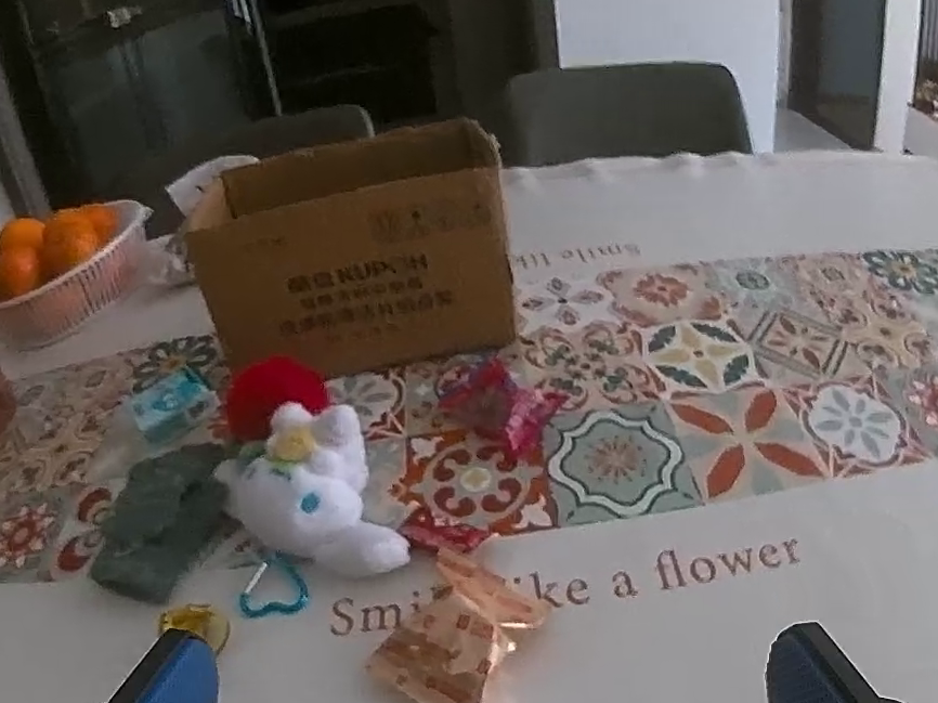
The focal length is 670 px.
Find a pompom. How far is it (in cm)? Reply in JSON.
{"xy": [272, 395], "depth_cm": 42.6}
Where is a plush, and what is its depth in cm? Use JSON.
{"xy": [308, 495], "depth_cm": 37.3}
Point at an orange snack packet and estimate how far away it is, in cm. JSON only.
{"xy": [460, 645], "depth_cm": 31.4}
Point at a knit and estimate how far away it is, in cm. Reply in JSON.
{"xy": [160, 521], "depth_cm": 38.4}
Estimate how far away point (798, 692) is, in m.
0.095
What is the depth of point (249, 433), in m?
0.427
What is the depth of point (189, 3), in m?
1.316
